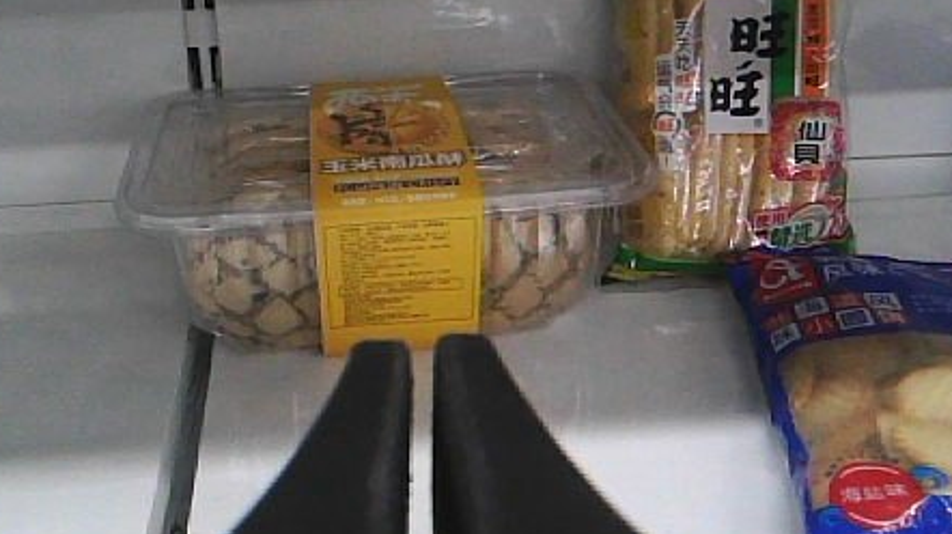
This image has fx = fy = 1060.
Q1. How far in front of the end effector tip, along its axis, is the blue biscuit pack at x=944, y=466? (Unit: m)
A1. 0.20 m

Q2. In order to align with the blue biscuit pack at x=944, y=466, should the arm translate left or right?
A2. right

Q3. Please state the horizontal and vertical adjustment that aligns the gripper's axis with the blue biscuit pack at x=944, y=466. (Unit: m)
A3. right 0.19 m, down 0.16 m

